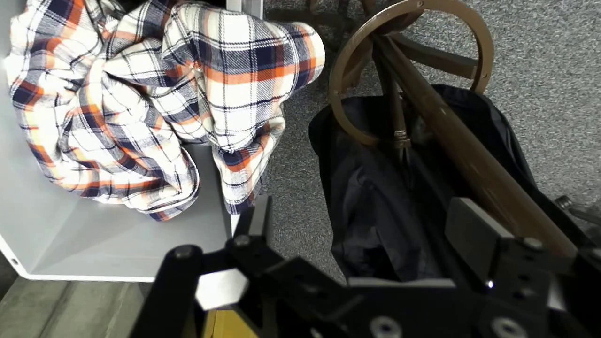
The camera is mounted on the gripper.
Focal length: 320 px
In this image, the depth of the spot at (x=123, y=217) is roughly 70.4 centimeters.
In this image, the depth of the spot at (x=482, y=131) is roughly 46.3 centimeters.
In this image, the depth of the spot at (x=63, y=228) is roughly 66.5 centimeters.
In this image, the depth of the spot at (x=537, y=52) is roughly 111.8 centimeters.
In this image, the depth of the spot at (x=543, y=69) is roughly 116.1 centimeters.
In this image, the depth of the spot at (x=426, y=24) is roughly 104.0 centimeters.
